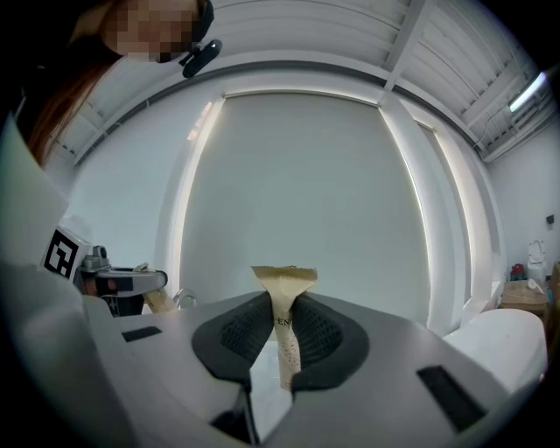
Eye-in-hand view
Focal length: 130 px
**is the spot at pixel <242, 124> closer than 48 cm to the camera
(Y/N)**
N

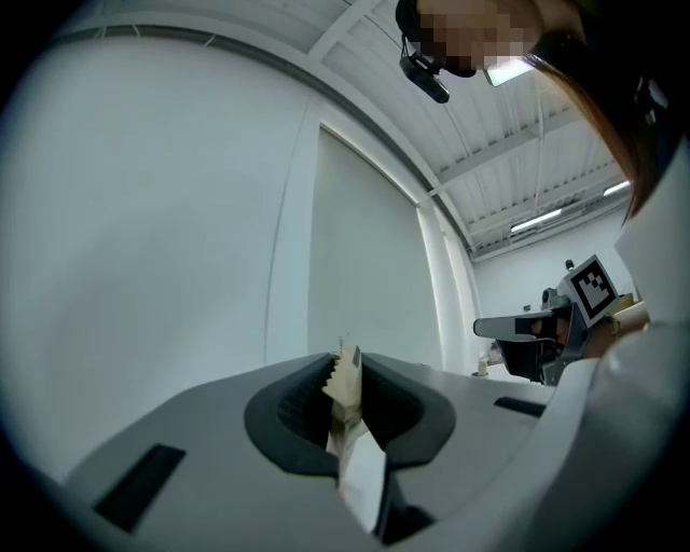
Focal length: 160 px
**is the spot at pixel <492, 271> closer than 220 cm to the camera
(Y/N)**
N

